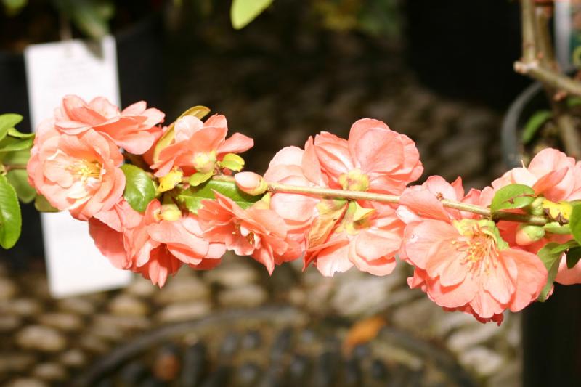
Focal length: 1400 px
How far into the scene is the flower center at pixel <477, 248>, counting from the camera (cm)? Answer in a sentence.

Seen from the camera, the flower center at pixel <477, 248> lies at a depth of 40.8 cm.

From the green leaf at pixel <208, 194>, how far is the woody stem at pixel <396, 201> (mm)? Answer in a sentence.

The distance of the green leaf at pixel <208, 194> from the woody stem at pixel <396, 201> is about 58 mm.

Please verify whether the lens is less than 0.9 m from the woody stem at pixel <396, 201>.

yes

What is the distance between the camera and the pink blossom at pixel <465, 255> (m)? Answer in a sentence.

The z-distance from the camera to the pink blossom at pixel <465, 255> is 0.403 m.

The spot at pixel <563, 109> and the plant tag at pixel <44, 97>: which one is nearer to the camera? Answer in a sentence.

Comparing how far the spot at pixel <563, 109> and the plant tag at pixel <44, 97> are from the camera, the nearer is the spot at pixel <563, 109>.

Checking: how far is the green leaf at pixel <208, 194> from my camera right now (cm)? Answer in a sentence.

The camera sees the green leaf at pixel <208, 194> at a depth of 42.8 cm.

